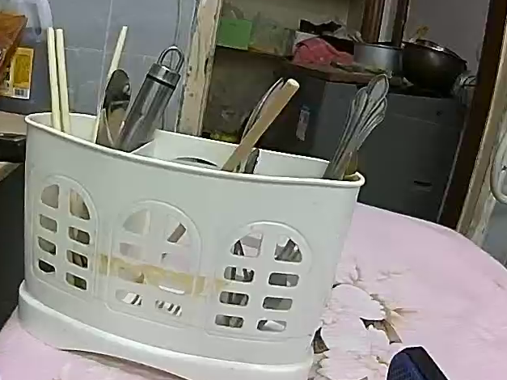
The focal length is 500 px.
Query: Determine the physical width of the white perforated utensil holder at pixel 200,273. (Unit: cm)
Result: 17.5 cm
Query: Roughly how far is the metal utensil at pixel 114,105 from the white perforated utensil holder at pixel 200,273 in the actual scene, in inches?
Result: 3.7 in
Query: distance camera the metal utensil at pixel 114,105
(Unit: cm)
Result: 24.3 cm
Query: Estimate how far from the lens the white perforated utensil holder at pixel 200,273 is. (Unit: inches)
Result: 9.7 in
